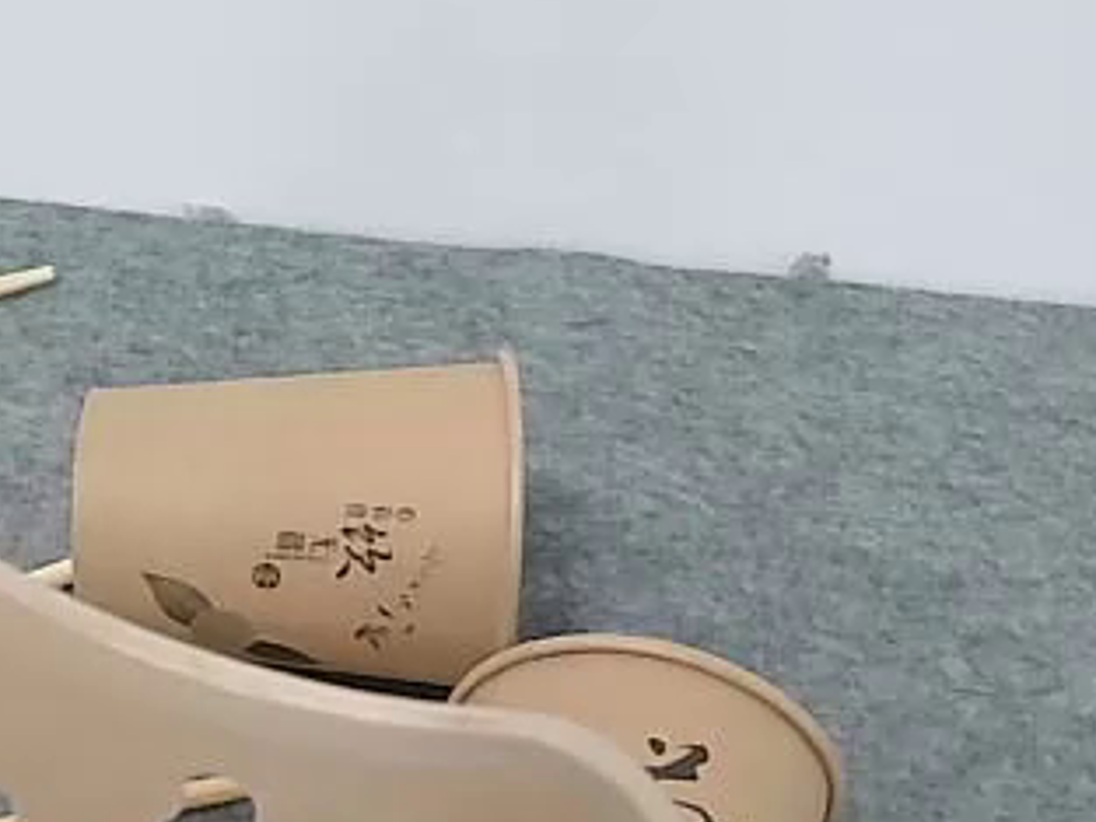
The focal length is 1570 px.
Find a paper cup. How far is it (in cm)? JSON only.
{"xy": [267, 519], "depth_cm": 33.8}
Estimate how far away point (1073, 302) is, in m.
0.58
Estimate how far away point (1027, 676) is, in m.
0.39
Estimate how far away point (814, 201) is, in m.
0.54
